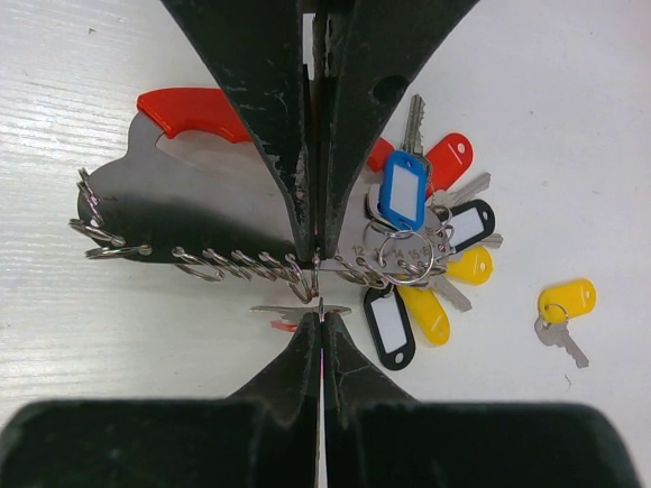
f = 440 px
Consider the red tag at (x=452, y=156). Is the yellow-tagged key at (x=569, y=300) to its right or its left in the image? right
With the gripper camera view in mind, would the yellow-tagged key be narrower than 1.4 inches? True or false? True.
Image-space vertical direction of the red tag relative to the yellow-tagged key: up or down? up
